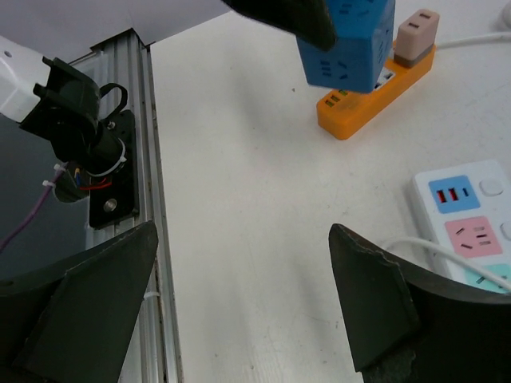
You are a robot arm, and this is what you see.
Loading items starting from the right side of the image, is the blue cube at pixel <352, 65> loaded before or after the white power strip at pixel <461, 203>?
after
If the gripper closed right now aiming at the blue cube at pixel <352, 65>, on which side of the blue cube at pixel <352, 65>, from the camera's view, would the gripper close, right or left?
left
